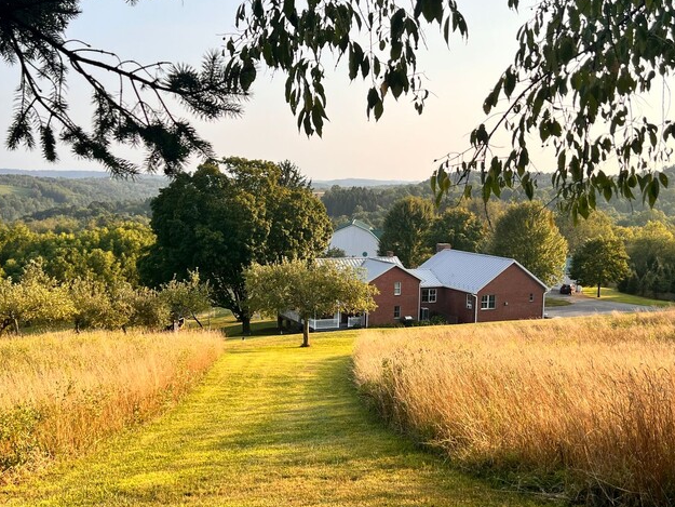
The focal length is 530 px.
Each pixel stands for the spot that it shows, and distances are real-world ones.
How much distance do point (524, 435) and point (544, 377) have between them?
2.01 meters

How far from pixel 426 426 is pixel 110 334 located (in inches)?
609

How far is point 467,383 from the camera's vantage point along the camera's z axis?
754 centimetres

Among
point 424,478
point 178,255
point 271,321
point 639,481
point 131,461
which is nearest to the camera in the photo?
point 639,481

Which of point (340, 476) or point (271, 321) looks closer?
point (340, 476)

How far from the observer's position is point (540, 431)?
17.5 ft

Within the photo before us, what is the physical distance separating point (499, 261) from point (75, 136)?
133 ft

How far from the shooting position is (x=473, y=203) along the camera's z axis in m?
76.9

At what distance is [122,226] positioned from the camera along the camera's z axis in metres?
58.8

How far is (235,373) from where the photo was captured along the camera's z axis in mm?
14600

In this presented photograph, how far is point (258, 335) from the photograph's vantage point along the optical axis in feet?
123

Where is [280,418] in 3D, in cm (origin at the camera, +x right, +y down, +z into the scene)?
(-96, 278, 900)

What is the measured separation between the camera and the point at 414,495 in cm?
480

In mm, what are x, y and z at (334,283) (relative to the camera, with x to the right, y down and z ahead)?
(-163, 1507, 26606)

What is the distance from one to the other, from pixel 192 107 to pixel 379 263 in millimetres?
37420

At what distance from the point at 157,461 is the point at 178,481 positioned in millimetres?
1126

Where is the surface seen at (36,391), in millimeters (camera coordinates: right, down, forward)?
(-4558, 2091, 8108)

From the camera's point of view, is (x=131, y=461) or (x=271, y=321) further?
(x=271, y=321)

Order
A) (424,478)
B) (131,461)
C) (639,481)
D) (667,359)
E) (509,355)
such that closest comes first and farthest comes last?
(639,481)
(424,478)
(131,461)
(667,359)
(509,355)

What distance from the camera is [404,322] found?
40607 mm

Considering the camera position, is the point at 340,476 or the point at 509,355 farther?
the point at 509,355

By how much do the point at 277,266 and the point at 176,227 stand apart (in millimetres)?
10327

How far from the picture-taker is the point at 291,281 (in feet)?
87.0
